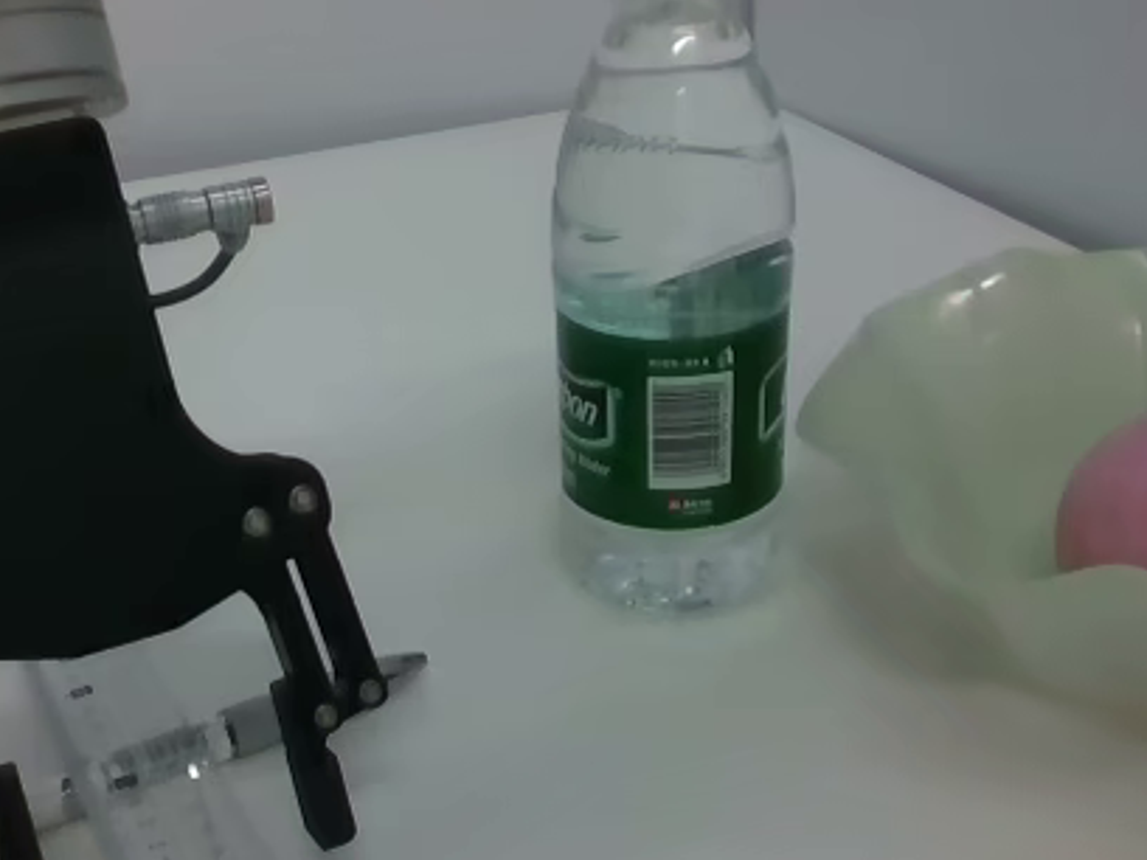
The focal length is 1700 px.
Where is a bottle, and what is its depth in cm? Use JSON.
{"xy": [673, 262], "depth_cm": 40.1}
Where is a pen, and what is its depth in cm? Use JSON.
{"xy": [178, 748], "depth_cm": 39.7}
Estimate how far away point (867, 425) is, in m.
0.440
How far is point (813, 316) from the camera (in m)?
0.617
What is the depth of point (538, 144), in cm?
81.6
